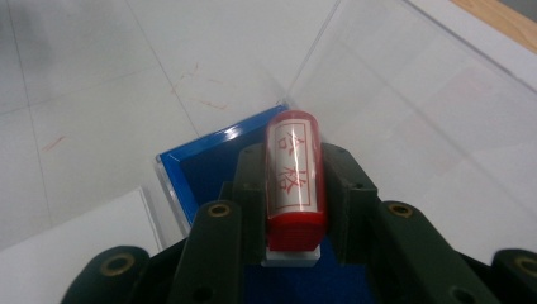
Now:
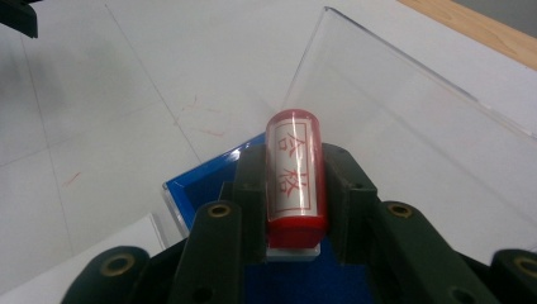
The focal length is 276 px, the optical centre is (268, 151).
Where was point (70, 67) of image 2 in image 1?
[58, 20]
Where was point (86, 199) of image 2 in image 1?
[70, 166]
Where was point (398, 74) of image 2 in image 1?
[433, 51]
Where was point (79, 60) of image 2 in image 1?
[68, 13]
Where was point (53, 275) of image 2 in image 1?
[28, 247]
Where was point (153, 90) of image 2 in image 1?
[150, 53]
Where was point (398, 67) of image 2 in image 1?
[435, 43]
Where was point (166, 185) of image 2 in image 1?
[159, 158]
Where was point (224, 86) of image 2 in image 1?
[229, 56]
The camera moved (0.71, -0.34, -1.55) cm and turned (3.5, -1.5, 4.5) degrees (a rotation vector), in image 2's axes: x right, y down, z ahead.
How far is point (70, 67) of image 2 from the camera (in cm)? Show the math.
In image 1: (58, 20)
Lens distortion: small
Corrected for the turn = (58, 20) rotated by (-3.5, 1.5, -4.5) degrees = (66, 58)
Parallax in y = 58 - 67 = -9 px, too small to triangulate
Depth by eye ≈ 26.2 cm
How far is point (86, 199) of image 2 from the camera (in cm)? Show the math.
In image 1: (70, 166)
Lens distortion: small
Corrected for the turn = (70, 166) rotated by (-3.5, 1.5, -4.5) degrees = (82, 198)
Parallax in x = 82 - 86 = -4 px, too small to triangulate
Depth by eye ≈ 18.2 cm
